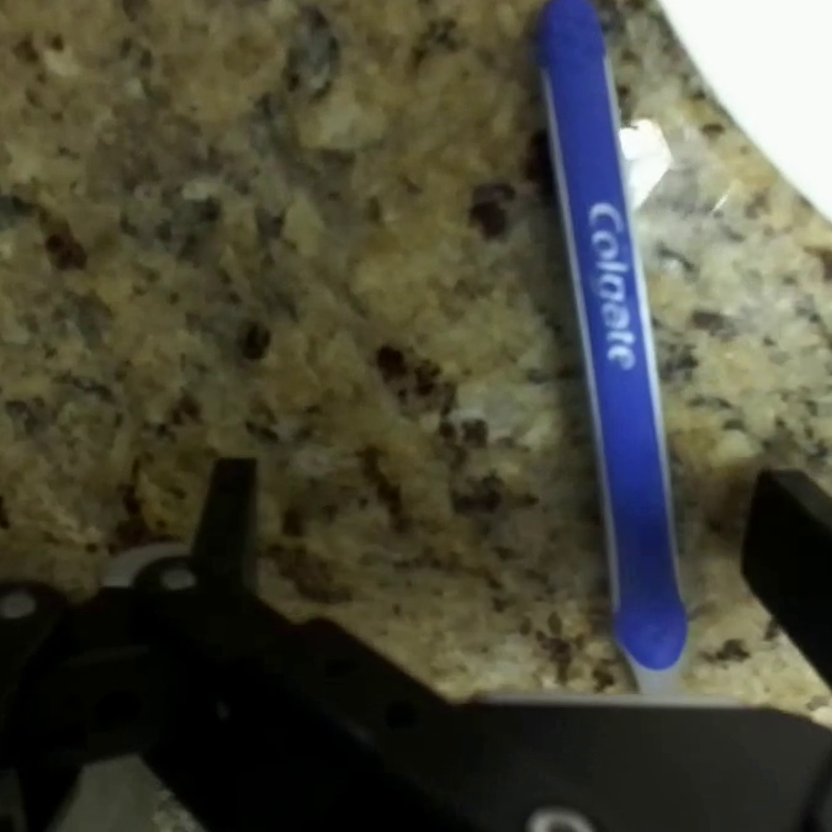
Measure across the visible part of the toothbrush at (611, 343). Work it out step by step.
Physical size ≈ 1.0 cm
Edges: (582, 347), (651, 338)
Apparent size = √((651 - 582)² + (347 - 338)²) = 70 px
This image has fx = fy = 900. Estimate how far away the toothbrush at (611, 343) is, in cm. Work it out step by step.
Depth = focal length × physical size / apparent size = 900 × 1.0 / 70 = 12.9 cm
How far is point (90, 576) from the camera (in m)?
0.176
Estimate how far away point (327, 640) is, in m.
0.096
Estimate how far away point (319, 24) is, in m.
0.137
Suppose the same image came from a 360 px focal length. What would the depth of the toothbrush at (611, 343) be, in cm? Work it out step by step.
Depth = focal length × physical size / apparent size = 360 × 1.0 / 70 = 5.1 cm
